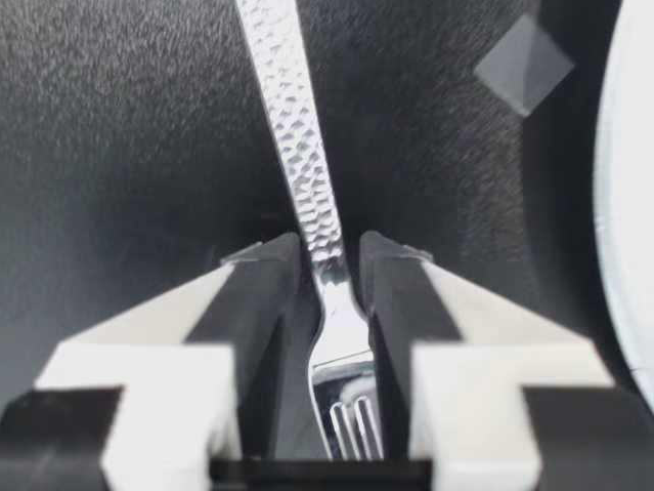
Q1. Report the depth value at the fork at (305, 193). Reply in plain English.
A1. I'd estimate 15.6cm.

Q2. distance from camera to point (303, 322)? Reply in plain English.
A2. Its depth is about 16.7cm.

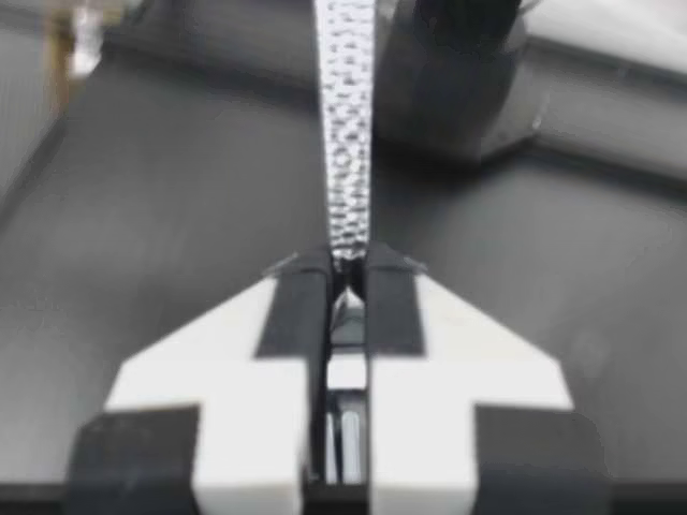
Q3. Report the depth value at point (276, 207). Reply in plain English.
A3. I'd estimate 50.2cm.

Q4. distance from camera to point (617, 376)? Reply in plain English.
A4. Its depth is about 47.4cm.

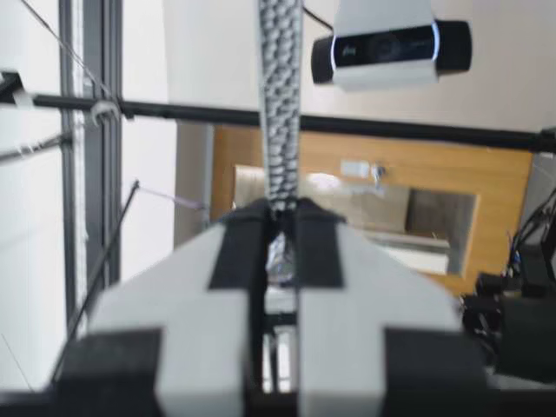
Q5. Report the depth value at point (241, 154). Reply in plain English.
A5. I'd estimate 429.9cm.

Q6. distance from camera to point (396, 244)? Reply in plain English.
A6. Its depth is about 456.9cm.

